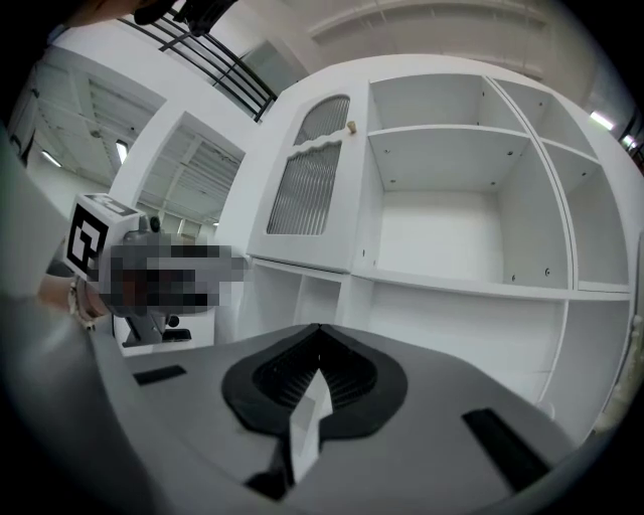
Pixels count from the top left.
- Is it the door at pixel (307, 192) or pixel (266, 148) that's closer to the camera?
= door at pixel (307, 192)
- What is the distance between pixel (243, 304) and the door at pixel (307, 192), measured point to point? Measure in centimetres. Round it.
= 34
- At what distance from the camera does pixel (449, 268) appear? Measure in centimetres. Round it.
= 35
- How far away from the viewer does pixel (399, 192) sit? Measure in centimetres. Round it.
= 46
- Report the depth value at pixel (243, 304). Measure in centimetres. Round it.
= 38
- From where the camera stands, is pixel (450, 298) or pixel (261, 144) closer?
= pixel (450, 298)
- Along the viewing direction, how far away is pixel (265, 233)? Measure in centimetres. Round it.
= 37
